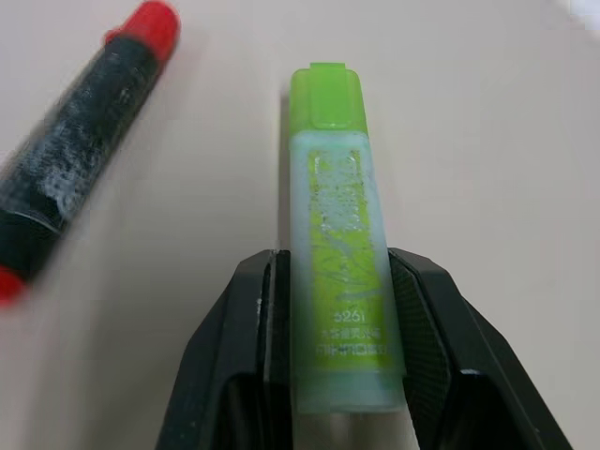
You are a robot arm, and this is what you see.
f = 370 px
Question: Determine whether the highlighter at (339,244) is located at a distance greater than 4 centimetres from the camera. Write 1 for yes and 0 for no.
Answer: 1

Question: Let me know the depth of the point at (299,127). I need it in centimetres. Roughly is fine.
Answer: 11 centimetres

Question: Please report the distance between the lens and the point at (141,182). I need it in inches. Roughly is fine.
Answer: 4 inches

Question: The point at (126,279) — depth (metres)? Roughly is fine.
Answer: 0.10 metres

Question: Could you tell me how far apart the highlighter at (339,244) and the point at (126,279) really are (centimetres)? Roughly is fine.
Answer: 6 centimetres

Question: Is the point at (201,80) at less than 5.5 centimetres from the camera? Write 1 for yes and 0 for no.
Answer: 0

